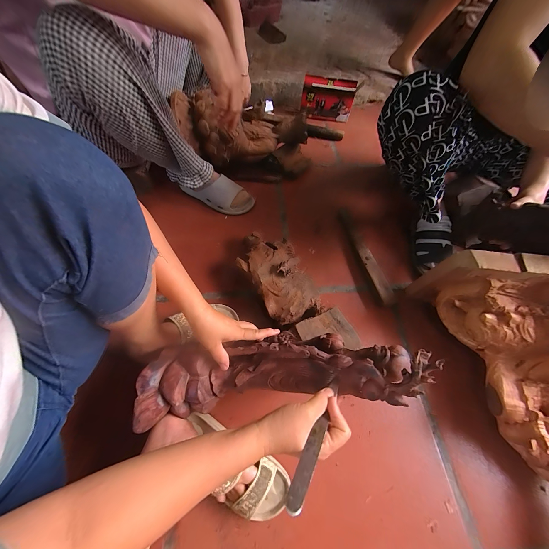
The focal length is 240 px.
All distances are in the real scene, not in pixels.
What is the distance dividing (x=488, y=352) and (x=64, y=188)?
0.691m

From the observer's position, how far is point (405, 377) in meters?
0.312

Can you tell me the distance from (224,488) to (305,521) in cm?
16.6

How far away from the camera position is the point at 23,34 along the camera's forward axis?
1.489ft

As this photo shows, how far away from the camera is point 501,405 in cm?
43.5

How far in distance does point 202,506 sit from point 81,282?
0.450 metres

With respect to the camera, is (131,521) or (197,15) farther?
(197,15)

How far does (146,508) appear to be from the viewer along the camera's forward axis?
0.229m

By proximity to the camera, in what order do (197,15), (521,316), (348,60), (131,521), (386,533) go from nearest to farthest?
(131,521)
(197,15)
(386,533)
(521,316)
(348,60)

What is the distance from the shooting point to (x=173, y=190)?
75.2 cm

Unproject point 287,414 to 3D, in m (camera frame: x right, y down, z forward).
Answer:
(0.017, 0.176, 0.297)

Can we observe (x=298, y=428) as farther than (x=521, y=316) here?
No

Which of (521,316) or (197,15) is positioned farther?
(521,316)

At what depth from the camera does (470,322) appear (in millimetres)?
484

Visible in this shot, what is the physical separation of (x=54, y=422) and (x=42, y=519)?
156 mm

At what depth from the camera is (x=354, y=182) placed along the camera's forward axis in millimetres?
814

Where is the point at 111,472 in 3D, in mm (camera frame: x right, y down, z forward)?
(-174, 211, 252)

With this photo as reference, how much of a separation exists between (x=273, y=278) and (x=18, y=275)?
414 mm

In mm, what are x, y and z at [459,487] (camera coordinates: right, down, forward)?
(348, 402, 445)

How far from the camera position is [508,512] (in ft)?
1.389

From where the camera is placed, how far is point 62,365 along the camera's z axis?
0.294 meters

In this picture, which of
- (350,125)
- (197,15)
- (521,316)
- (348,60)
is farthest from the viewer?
(348,60)

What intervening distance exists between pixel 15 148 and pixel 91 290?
11.5cm
